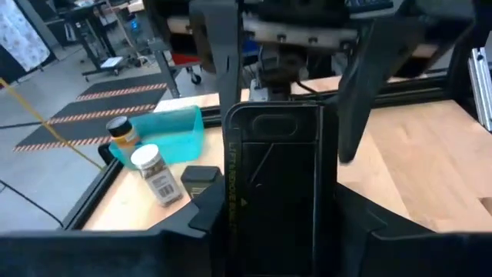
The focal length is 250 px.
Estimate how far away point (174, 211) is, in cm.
43.2
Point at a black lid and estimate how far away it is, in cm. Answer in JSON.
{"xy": [118, 126], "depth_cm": 48.4}
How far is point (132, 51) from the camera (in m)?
4.03
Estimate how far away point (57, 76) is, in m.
4.35
